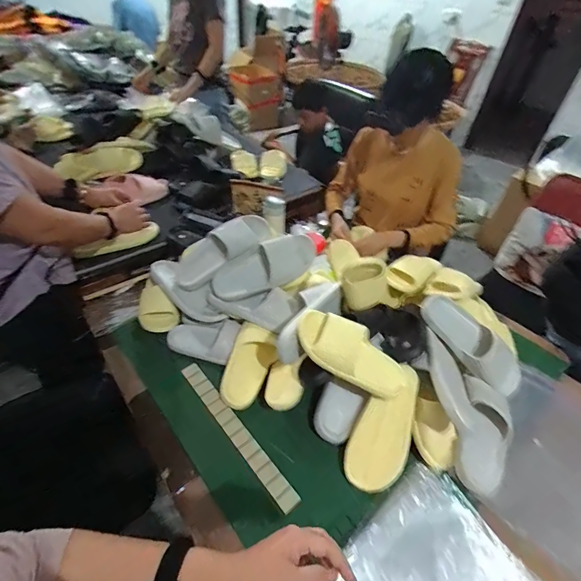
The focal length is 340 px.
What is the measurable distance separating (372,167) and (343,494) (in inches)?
37.93

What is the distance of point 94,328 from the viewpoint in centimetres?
88.2

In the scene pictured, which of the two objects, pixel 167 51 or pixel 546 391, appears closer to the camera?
pixel 546 391

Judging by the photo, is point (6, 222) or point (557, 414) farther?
point (557, 414)

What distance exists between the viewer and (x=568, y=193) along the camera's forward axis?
1.270 m

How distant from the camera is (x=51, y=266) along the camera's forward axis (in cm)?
77.5

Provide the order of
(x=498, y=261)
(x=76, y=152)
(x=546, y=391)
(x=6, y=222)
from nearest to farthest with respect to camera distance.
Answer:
(x=6, y=222) → (x=546, y=391) → (x=76, y=152) → (x=498, y=261)

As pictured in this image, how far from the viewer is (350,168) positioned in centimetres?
122.1

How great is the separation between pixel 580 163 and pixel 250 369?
1899 mm

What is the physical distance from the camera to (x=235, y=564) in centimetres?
34.1

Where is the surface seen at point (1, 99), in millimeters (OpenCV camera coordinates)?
(-1348, -891, 1577)

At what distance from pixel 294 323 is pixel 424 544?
0.434 m

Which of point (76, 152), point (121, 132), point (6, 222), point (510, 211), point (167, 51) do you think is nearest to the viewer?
point (6, 222)

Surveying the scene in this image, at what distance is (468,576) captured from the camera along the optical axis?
549 millimetres

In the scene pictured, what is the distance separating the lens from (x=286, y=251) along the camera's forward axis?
812 mm

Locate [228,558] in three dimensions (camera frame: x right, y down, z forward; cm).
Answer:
(-6.3, 27.2, 34.3)

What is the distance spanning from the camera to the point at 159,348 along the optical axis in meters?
0.861

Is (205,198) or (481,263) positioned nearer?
(205,198)

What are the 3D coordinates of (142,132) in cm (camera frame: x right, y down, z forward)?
(-53.8, -57.5, 122.9)

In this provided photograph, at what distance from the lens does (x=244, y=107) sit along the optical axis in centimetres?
232.6

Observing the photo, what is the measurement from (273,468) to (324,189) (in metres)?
0.998

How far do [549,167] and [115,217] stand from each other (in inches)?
80.21

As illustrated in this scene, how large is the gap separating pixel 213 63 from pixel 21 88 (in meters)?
1.174
